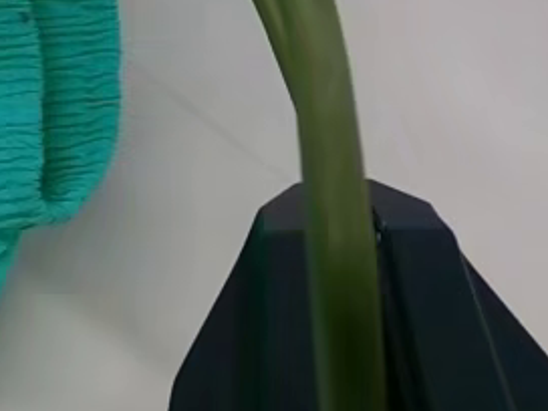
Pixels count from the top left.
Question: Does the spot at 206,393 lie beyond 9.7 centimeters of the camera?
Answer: No

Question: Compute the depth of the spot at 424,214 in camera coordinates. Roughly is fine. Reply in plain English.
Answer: From the viewpoint of this photo, the spot at 424,214 is 8 centimeters away.

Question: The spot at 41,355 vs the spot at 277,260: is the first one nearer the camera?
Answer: No

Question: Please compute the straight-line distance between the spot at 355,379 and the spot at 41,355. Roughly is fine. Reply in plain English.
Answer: From the spot at 355,379 to the spot at 41,355 it is 15 centimeters.

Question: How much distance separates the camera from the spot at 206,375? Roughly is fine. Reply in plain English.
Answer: From the lens, the spot at 206,375 is about 7 centimeters away.

